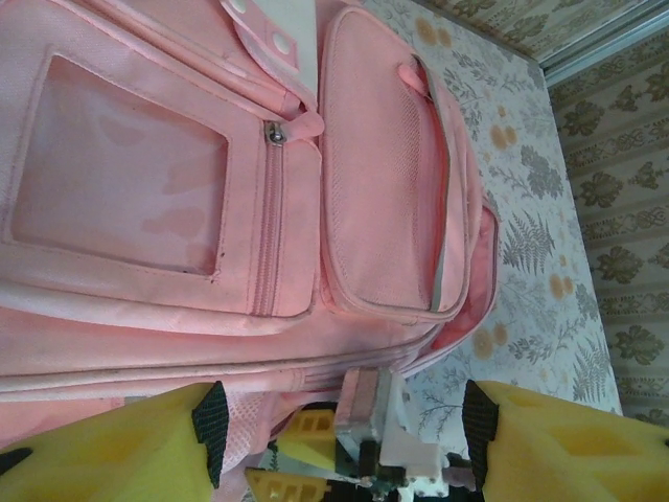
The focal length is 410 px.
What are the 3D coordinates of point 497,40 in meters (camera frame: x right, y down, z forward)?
(0.267, -0.355, 0.677)

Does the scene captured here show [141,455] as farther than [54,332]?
No

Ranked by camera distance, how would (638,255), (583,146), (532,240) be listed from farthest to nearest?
(583,146) → (638,255) → (532,240)

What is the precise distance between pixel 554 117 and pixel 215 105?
2.655 ft

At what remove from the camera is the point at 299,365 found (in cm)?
21.3

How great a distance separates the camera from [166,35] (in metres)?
0.176

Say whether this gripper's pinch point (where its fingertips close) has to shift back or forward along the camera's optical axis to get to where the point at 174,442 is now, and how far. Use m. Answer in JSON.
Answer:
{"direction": "back", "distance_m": 0.026}

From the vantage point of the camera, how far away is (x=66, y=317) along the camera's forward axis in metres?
0.139

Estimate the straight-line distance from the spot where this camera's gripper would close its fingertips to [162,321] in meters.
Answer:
0.099

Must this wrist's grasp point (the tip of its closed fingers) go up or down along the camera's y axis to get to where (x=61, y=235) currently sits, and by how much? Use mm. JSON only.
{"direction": "up", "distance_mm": 40}

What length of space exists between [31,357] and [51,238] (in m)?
0.041

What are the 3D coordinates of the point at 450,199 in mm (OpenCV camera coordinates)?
(85, -40, 311)

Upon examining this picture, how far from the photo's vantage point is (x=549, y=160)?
0.685 meters

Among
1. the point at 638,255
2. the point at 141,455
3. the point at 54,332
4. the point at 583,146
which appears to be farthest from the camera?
the point at 583,146

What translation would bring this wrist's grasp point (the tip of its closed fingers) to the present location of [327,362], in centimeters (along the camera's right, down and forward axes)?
(-0.8, 2.8, 13.4)

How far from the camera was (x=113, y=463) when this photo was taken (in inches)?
2.47

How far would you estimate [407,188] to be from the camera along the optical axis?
29.6 cm

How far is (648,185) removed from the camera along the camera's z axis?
2.251 feet

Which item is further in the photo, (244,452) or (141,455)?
(244,452)

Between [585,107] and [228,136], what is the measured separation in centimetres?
80.1

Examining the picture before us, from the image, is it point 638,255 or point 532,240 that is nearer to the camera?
point 532,240

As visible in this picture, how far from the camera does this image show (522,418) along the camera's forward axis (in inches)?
2.79

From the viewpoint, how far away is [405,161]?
0.300m

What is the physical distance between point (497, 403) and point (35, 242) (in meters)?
0.152

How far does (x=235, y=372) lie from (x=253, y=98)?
5.42 inches

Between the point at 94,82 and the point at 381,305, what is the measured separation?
0.178 metres

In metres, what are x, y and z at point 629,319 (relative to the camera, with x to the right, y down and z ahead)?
(0.515, 0.120, 0.711)
